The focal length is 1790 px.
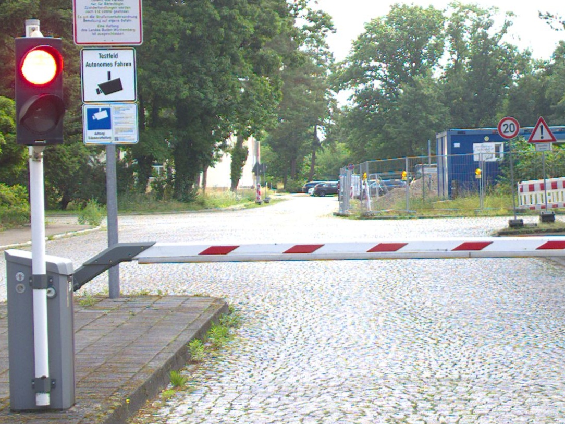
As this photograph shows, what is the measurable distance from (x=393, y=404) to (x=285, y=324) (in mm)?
6510

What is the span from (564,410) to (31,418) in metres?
3.38

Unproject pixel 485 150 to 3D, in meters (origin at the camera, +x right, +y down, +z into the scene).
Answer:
(7.41, -2.22, 65.02)

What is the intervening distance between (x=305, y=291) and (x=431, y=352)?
803cm

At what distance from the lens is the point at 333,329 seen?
17.6 m

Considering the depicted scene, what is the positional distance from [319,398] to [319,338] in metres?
4.60

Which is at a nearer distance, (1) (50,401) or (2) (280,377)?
(1) (50,401)

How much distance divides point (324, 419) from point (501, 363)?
3.58m

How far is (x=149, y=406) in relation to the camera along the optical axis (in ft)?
36.9

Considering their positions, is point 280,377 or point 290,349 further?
point 290,349

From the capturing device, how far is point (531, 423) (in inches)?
421

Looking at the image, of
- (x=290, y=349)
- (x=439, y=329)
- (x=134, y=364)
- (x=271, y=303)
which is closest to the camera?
(x=134, y=364)

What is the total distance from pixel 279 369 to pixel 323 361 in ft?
2.57

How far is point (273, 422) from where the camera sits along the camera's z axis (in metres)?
10.8

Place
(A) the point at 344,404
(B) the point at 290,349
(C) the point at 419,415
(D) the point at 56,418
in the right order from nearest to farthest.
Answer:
(D) the point at 56,418, (C) the point at 419,415, (A) the point at 344,404, (B) the point at 290,349

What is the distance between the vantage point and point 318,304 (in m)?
20.9

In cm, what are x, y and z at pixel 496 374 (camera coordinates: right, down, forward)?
(161, 121, 1336)

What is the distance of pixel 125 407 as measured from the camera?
10.6 m

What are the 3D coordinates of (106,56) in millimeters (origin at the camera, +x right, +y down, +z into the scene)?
(-1884, -1662, 19232)

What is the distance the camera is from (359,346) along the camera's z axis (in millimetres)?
15915

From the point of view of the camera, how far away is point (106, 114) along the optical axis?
64.1 ft

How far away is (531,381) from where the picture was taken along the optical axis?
13.0 m
